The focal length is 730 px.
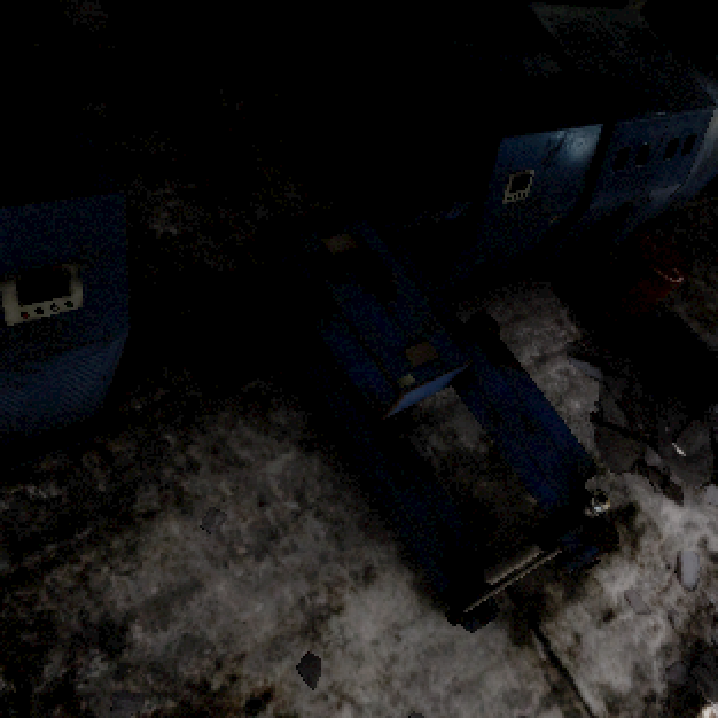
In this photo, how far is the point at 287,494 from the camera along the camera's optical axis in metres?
5.15

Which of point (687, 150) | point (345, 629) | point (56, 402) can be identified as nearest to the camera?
point (56, 402)

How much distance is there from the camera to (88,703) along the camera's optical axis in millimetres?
4132

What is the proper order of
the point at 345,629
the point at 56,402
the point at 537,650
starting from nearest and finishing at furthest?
the point at 56,402, the point at 345,629, the point at 537,650

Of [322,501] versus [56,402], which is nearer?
[56,402]

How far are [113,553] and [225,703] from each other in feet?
3.47

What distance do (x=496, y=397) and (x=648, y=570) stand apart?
9.88 feet

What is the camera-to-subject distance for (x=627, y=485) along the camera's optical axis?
6.44m

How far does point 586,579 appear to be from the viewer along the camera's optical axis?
571cm

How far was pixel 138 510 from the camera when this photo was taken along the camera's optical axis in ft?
15.6

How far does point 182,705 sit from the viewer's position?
168 inches

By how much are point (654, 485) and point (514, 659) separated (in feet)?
7.97

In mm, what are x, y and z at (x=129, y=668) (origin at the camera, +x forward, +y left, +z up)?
(4276, 1168, -1672)

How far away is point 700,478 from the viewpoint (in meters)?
6.89

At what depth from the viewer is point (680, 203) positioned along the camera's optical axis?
913 centimetres

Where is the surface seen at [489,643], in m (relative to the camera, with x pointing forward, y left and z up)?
(5.11, -0.96, -2.02)

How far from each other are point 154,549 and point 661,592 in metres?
4.07

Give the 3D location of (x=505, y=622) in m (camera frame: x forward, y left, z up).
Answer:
(5.24, -1.10, -1.93)

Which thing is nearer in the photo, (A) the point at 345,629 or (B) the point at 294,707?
(B) the point at 294,707

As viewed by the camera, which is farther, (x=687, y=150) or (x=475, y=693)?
(x=687, y=150)

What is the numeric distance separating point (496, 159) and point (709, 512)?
4.07 metres

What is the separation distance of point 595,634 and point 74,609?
3.60 meters

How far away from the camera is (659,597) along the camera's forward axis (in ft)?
19.3
